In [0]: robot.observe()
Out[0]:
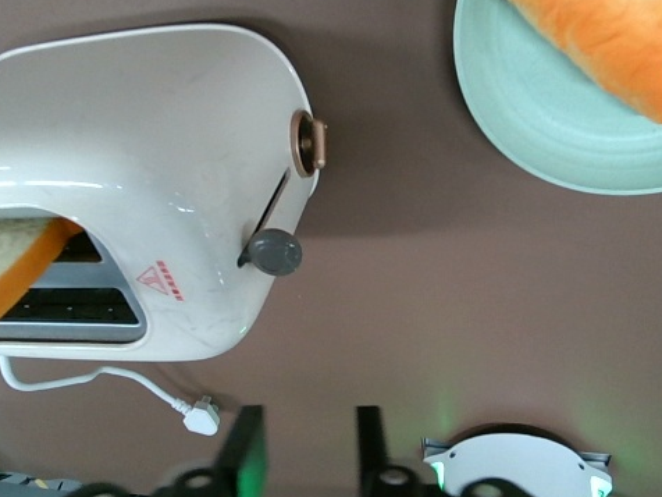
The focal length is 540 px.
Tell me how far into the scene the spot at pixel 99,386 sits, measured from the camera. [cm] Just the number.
63.8
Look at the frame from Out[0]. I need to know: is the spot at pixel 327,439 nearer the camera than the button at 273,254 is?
nope
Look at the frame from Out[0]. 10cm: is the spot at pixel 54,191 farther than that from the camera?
yep
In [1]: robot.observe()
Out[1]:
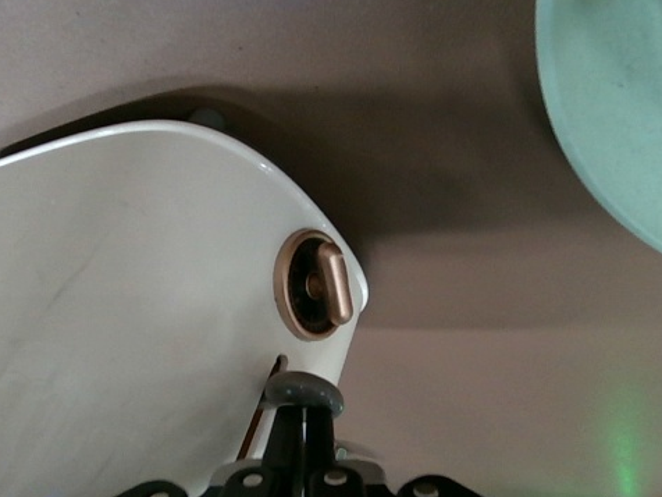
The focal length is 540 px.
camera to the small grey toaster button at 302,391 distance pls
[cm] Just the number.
15.3
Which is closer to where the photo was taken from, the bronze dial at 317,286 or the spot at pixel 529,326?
bronze dial at 317,286
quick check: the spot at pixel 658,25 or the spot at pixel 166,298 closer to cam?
spot at pixel 658,25
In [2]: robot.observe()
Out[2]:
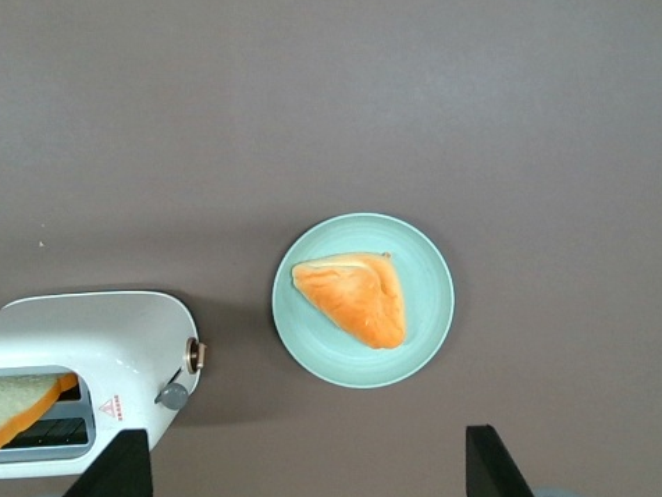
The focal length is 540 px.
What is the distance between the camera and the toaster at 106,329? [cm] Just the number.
49.6
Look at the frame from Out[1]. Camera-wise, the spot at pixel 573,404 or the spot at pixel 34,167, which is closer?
spot at pixel 34,167
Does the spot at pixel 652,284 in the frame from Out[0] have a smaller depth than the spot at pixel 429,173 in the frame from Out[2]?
yep
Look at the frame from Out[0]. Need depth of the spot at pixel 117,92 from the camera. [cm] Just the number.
25.2
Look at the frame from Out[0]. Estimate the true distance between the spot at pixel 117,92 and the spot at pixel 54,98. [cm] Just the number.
3.5
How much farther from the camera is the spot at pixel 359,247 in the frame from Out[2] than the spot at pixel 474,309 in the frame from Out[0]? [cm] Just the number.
16.0
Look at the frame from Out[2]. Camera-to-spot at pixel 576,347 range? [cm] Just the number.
62.0
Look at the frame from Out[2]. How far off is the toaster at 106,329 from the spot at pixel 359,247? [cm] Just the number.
26.9
